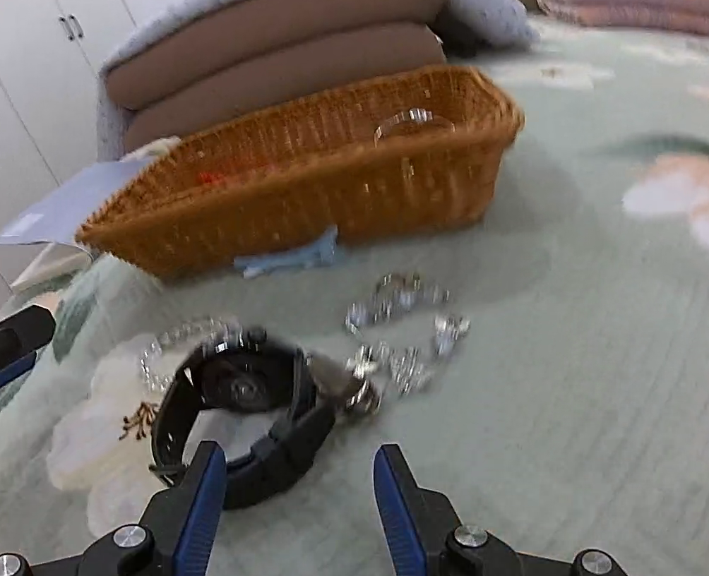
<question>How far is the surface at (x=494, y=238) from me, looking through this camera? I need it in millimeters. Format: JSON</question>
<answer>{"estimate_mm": 227}</answer>
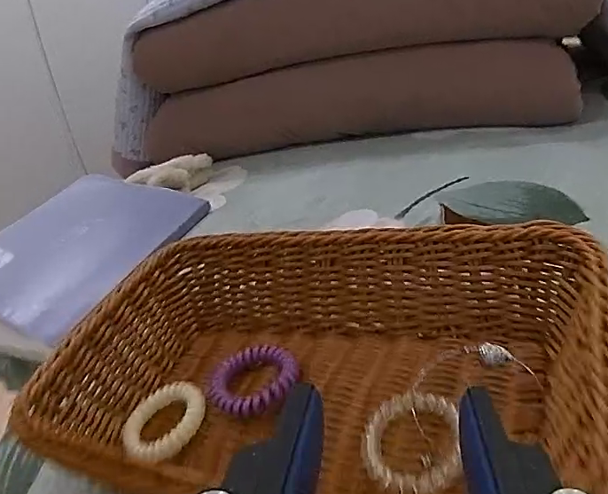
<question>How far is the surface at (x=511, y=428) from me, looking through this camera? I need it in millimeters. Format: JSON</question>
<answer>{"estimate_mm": 227}</answer>
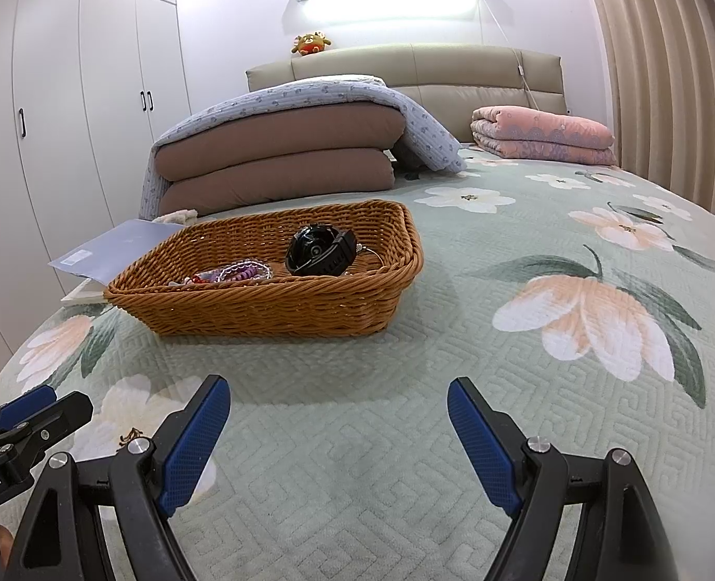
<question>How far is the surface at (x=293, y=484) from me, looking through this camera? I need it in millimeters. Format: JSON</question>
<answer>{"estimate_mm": 143}</answer>
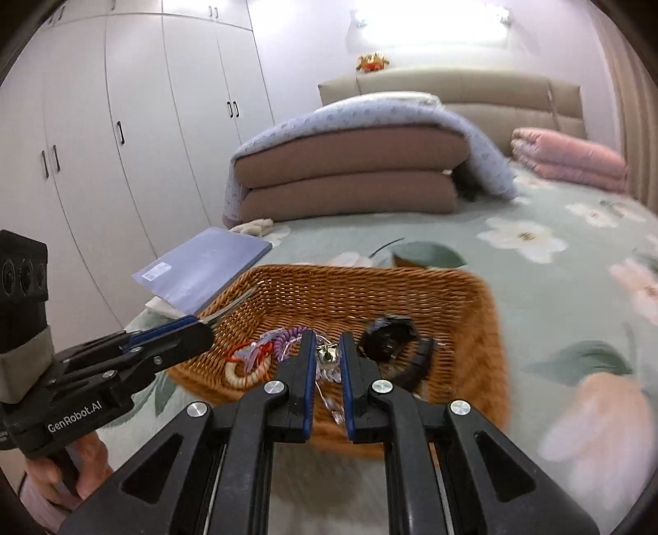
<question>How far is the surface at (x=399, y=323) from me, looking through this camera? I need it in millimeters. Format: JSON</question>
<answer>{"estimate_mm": 198}</answer>
